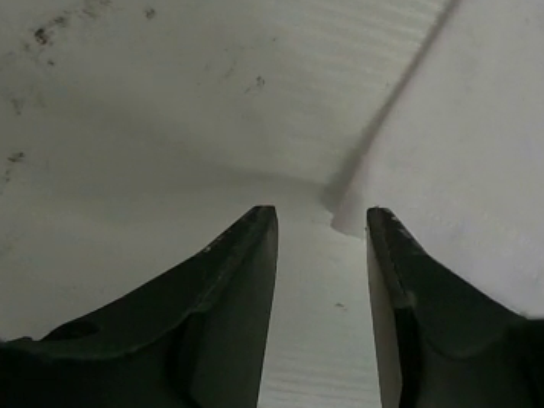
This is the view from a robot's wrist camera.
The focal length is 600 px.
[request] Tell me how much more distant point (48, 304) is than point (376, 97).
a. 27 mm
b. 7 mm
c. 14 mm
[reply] a. 27 mm
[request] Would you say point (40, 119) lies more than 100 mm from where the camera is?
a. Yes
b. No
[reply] a. Yes
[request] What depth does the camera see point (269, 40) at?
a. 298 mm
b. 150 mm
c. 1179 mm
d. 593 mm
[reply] b. 150 mm
